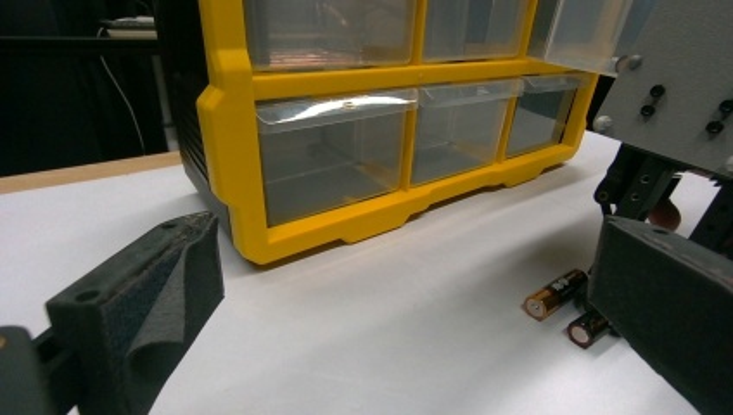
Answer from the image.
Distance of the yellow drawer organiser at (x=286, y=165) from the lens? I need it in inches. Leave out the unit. 9.0
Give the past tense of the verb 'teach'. Taught
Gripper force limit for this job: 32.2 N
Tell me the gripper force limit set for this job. The gripper force limit is 32.2 N.
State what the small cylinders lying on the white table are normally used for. Powering small electronic devices
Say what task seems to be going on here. A robot seems to be handling batteries near a drawer organiser, perhaps to sort or store them.
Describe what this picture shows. A yellow-framed organiser with clear drawers stands on a white table, with batteries lying nearby and dark gripper fingers in the foreground.
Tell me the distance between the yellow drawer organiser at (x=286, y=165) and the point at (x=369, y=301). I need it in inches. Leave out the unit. 3.8
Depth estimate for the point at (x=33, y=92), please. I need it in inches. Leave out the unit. 42.4
